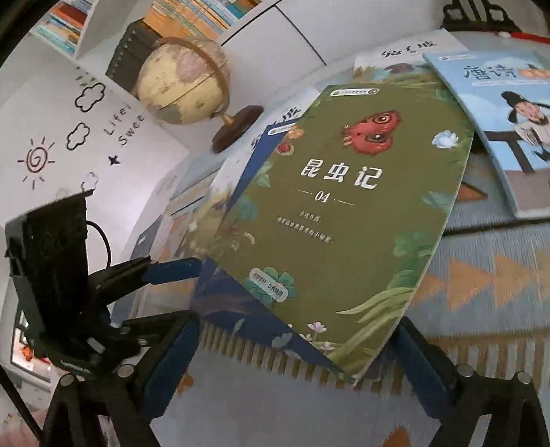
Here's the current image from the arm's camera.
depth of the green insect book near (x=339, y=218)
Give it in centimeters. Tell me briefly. Estimated at 14.3 cm.
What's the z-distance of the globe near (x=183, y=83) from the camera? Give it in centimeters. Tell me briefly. Approximately 33.6 cm.
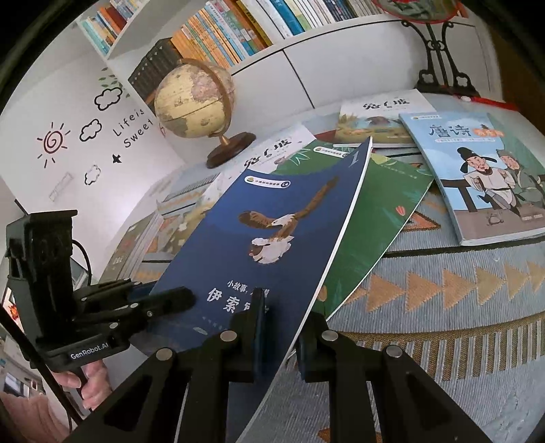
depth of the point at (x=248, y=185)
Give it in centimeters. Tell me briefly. Estimated at 23.1 cm.
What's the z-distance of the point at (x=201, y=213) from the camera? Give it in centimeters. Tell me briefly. Approximately 32.0 cm.
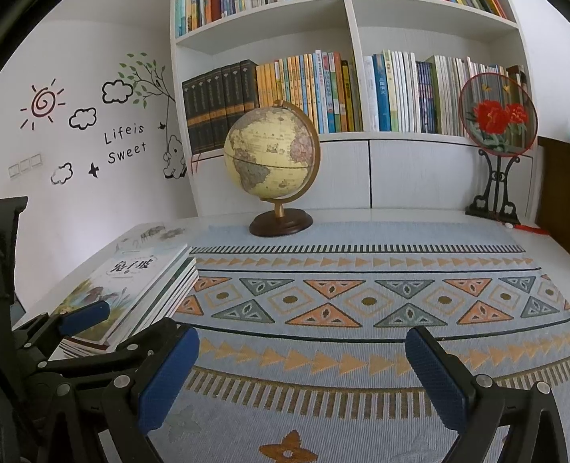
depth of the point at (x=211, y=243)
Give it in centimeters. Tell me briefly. Estimated at 51.7 cm.
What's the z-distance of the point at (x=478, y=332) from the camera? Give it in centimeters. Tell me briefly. Approximately 19.1 cm.
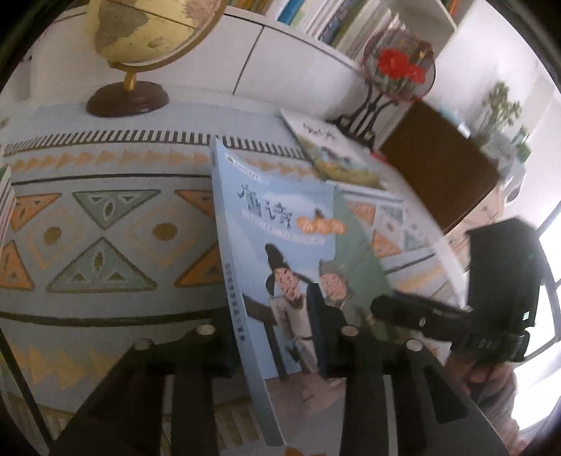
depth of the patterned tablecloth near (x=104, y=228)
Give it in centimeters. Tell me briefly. Estimated at 12.2 cm.
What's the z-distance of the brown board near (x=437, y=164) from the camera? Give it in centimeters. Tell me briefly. Approximately 46.7 cm.
